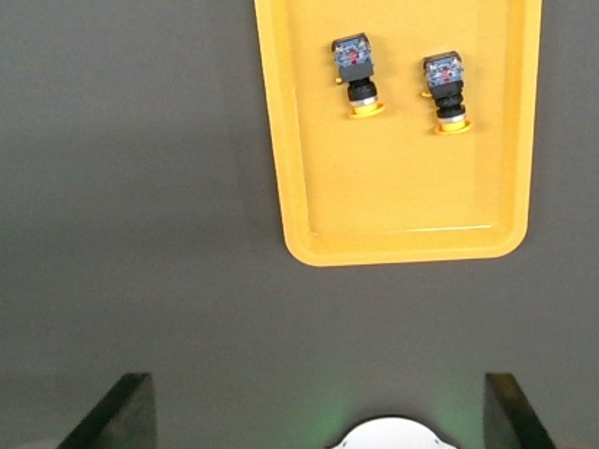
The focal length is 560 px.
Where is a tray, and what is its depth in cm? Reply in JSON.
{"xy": [400, 192], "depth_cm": 62.7}
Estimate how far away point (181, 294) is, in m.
0.688
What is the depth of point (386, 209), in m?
0.636
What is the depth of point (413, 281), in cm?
67.4
